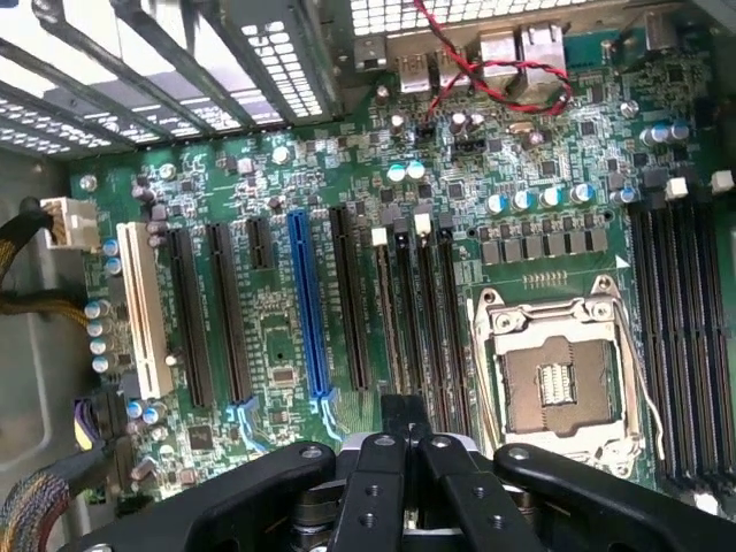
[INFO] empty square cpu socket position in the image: (558,385)
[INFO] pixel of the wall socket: not in view
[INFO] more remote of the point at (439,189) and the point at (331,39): the point at (439,189)
